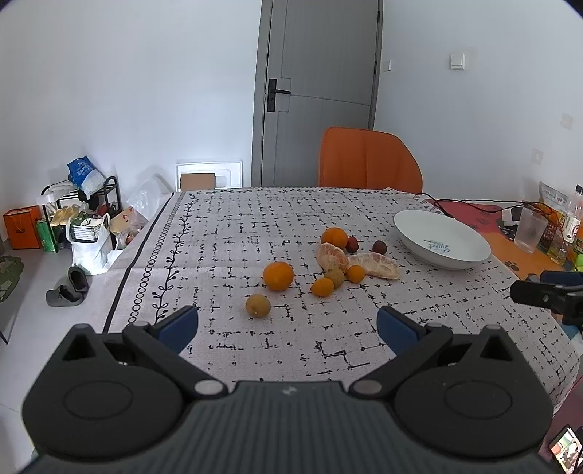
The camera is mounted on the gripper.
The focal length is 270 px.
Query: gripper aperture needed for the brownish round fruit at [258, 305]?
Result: 28 mm
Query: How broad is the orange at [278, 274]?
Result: 39 mm
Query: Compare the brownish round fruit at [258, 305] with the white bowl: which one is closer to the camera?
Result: the brownish round fruit
